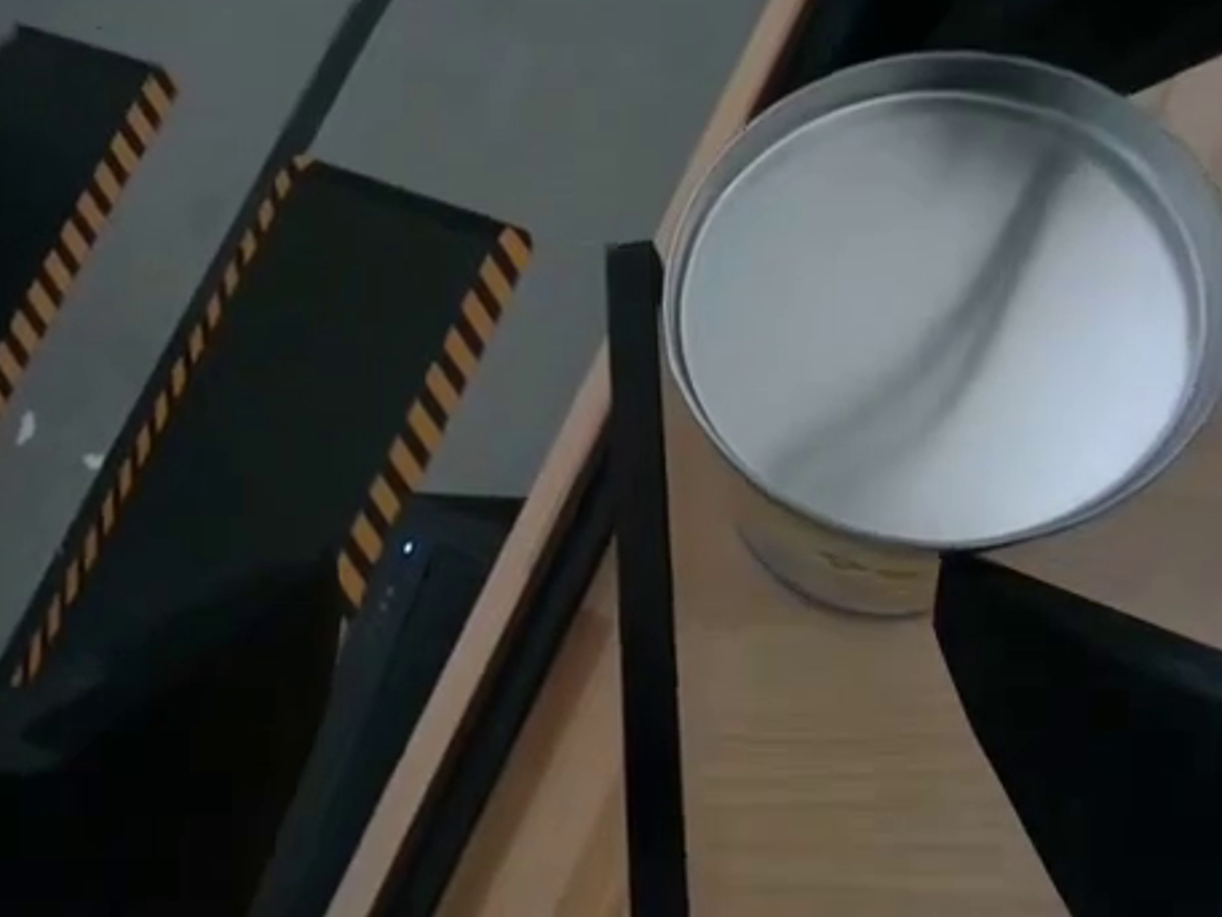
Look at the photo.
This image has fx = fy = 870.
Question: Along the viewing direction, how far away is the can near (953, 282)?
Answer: ~11.0 cm

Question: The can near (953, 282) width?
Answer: ~6.9 cm

